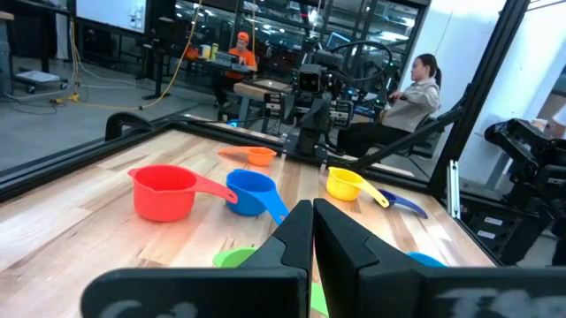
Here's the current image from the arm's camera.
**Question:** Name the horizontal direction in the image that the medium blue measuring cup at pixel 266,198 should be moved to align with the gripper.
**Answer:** right

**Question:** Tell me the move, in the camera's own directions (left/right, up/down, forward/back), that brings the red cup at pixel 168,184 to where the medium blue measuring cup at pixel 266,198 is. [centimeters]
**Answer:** 14.7 right, 2.2 down, 0.6 forward

